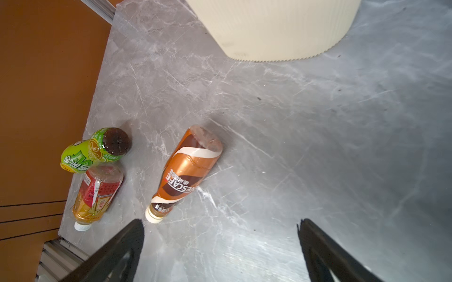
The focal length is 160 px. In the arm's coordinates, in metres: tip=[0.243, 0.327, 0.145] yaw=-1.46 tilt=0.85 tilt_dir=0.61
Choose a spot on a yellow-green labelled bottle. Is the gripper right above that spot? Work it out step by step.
Yellow-green labelled bottle: pixel (109, 144)
Spot straight below the gripper: (267, 201)
Gap right in the picture ≈ -0.282 m
Gap up in the picture ≈ 0.091 m
Picture right, in the arm's axes = (cos(yaw), sin(yaw)) = (cos(-1.46), sin(-1.46)) = (0.111, -0.994)
Picture up, in the arm's axes = (-sin(yaw), cos(yaw)) = (0.994, 0.111)
Move = gap right * picture right + gap up * picture up = -0.282 * (0.111, -0.994) + 0.091 * (0.994, 0.111) = (0.059, 0.290) m
Target = tip + move = (0.243, 0.327) + (0.059, 0.290) = (0.302, 0.617) m
Length of the move = sqrt(0.059^2 + 0.290^2) = 0.296 m
Lined up (within 0.02 m)? 0.296 >= 0.02, so no
